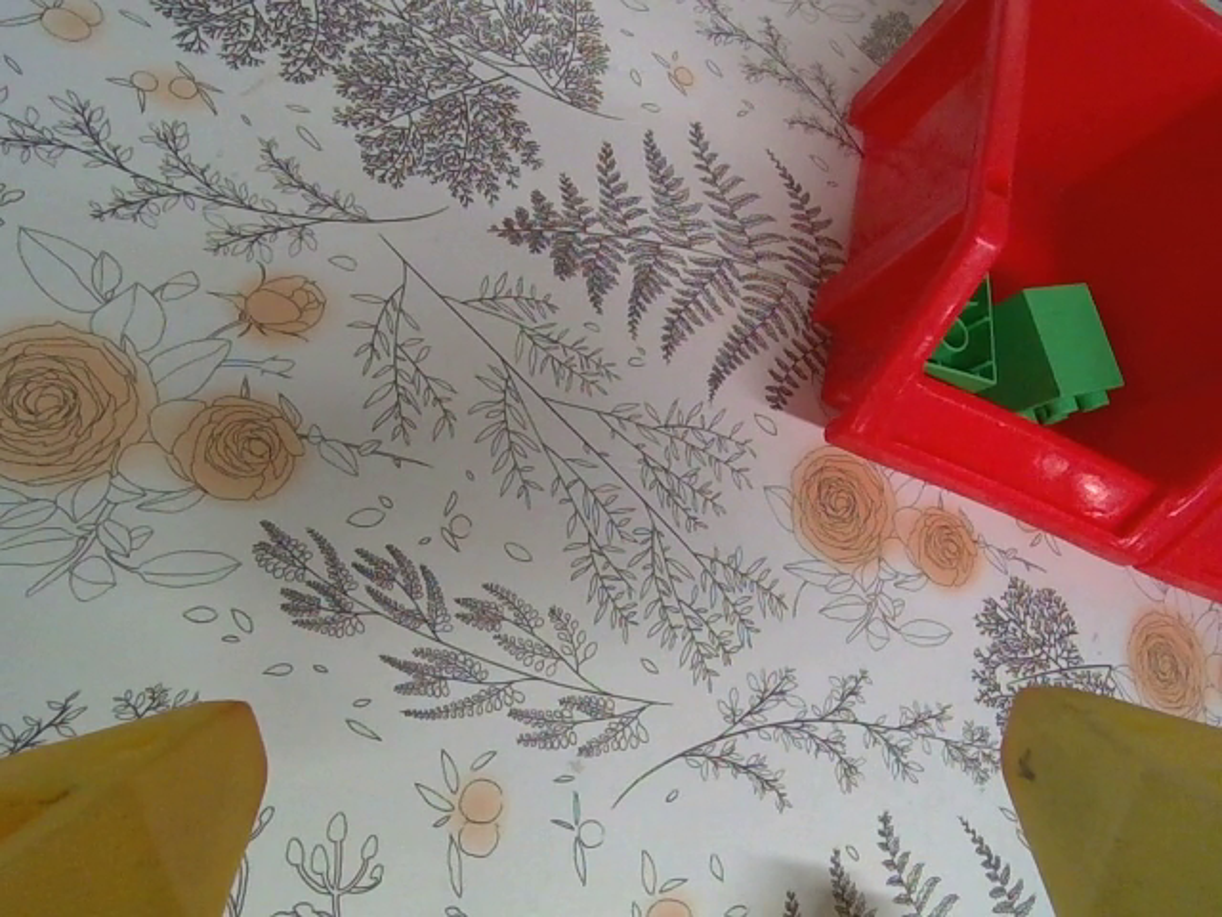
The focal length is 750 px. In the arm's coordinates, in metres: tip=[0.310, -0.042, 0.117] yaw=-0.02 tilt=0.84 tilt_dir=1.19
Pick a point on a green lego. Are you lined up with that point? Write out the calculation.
Green lego: at (1058, 371)
Spot straight below the gripper: (477, 721)
Offset right in the picture ≈ 0.177 m
Offset up in the picture ≈ 0.106 m
Picture right, in the arm's axes = (cos(yaw), sin(yaw)) = (cos(-0.02), sin(-0.02)) = (1.000, -0.020)
Picture up, in the arm's axes = (-sin(yaw), cos(yaw)) = (0.020, 1.000)
Move = offset right × picture right + offset up × picture up = 0.177 × (1.000, -0.020) + 0.106 × (0.020, 1.000) = (0.179, 0.102) m
New position = tip + move = (0.310, -0.042) + (0.179, 0.102) = (0.489, 0.060) m
Length of the move = √(0.179² + 0.102²) = 0.206 m
Lined up (within 0.02 m)? 0.206 ≥ 0.02, so no
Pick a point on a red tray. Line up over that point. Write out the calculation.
Red tray: at (1041, 132)
Spot straight below the gripper: (477, 721)
Offset right in the picture ≈ 0.204 m
Offset up in the picture ≈ 0.215 m
Picture right, in the arm's axes = (cos(yaw), sin(yaw)) = (cos(-0.02), sin(-0.02)) = (1.000, -0.020)
Picture up, in the arm's axes = (-sin(yaw), cos(yaw)) = (0.020, 1.000)
Move = offset right × picture right + offset up × picture up = 0.204 × (1.000, -0.020) + 0.215 × (0.020, 1.000) = (0.208, 0.211) m
New position = tip + move = (0.310, -0.042) + (0.208, 0.211) = (0.518, 0.169) m
Length of the move = √(0.208² + 0.211²) = 0.296 m
Lined up to begin with (within 0.02 m)? 0.296 ≥ 0.02, so no
